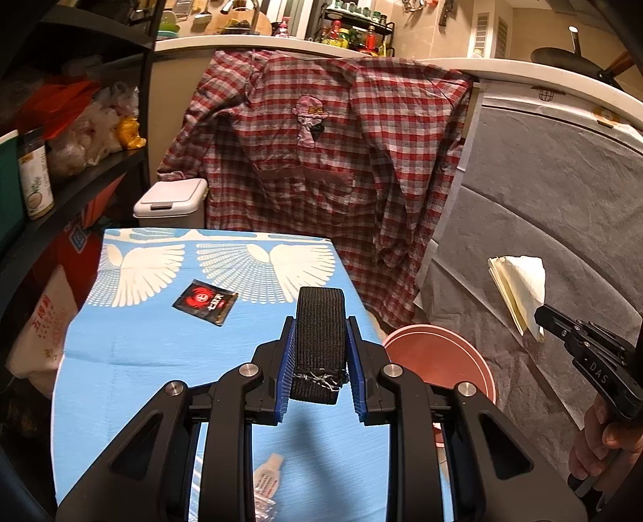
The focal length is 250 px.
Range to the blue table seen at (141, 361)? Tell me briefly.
The distance from the camera to the blue table seen at (141, 361) is 23.5 cm.
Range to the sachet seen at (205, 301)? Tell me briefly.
The distance from the camera to the sachet seen at (205, 301) is 35.2 cm.
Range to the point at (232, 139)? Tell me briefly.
The distance from the camera to the point at (232, 139) is 66.5 cm.
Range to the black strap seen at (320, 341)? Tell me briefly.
The distance from the camera to the black strap seen at (320, 341) is 11.6 cm.
